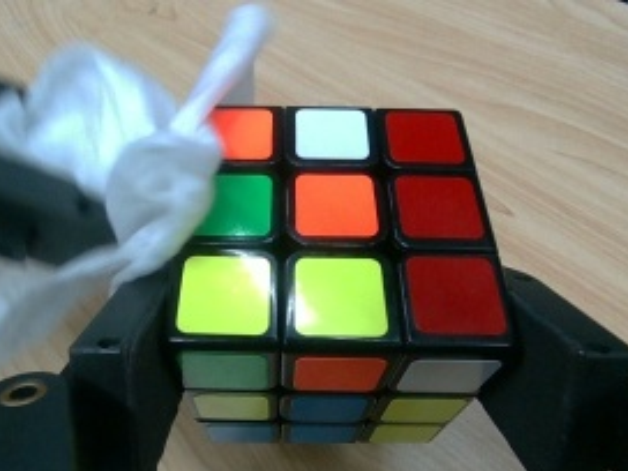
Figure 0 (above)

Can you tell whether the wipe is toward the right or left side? Left
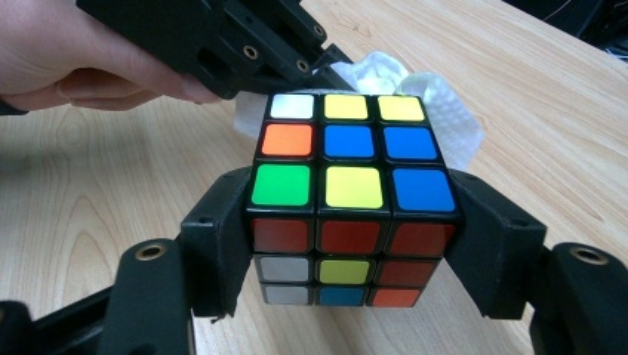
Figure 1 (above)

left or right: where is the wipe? Right
